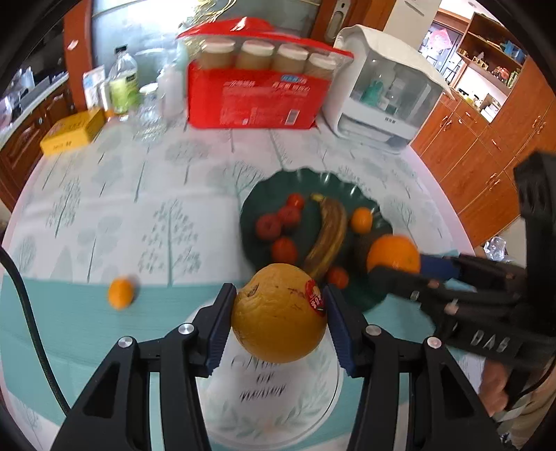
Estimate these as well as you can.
* **depth reading for the spot at [385, 220]:** 32.5 cm
* **depth reading for the yellow-orange orange seen at [275, 316]:** 9.1 cm
* **Euclidean the yellow-orange orange seen at [275, 316]–the spot at [385, 220]:** 30.3 cm
* **estimated 3D distance, the white round mat seen at [275, 399] to the spot at [199, 163]:** 36.7 cm
* **depth to the white round mat seen at [275, 399]:** 18.8 cm
* **the spot at [358, 184] to the spot at [199, 163] depth separation:** 6.1 cm
* **distance camera to the spot at [142, 182]:** 29.3 cm
* **proximity winner the spot at [386, 271] vs the spot at [269, 309]:** The spot at [269, 309]
